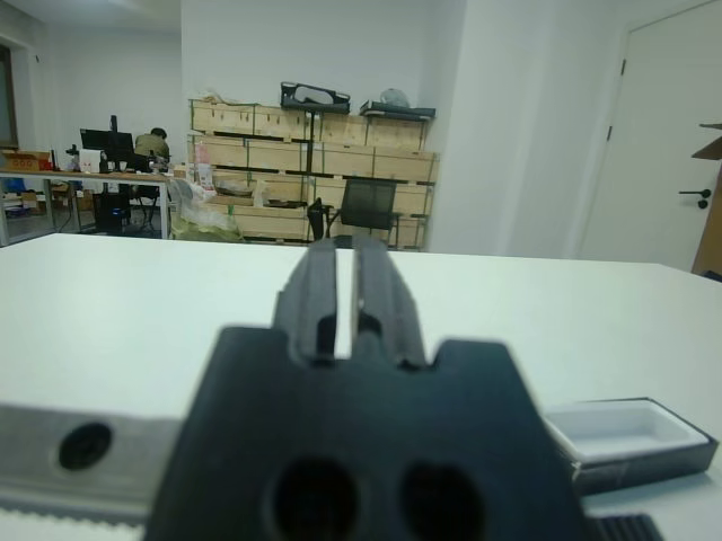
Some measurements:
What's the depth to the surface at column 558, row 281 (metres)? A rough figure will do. about 0.59 metres
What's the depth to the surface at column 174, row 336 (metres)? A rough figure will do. about 0.29 metres
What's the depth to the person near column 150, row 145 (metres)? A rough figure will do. about 3.12 metres
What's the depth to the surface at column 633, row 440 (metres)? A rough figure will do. about 0.21 metres
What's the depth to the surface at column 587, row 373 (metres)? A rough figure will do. about 0.29 metres
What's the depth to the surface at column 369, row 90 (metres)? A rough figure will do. about 2.93 metres
